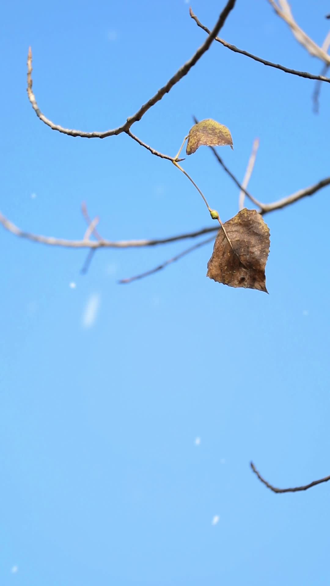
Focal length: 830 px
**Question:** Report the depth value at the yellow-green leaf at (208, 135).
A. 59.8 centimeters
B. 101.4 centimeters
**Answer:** A. 59.8 centimeters

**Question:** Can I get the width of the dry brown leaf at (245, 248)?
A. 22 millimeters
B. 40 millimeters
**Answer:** B. 40 millimeters

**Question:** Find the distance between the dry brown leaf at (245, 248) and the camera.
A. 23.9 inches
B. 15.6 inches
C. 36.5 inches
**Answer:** A. 23.9 inches

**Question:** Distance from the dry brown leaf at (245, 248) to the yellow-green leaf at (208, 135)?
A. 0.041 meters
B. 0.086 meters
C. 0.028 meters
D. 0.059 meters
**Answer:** B. 0.086 meters

